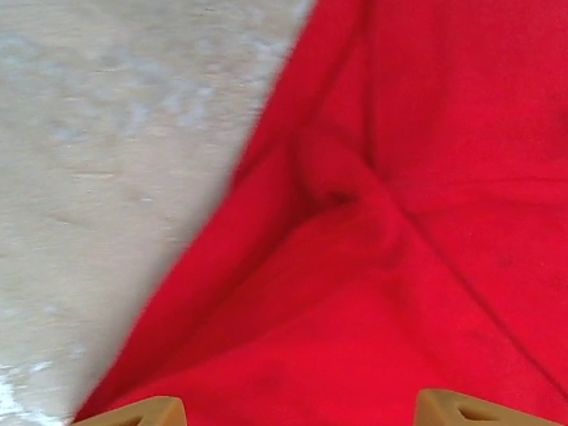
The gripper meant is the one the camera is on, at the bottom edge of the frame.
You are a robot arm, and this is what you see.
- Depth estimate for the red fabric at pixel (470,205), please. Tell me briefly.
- Estimated at 20 centimeters.
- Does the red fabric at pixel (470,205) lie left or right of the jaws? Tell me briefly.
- right
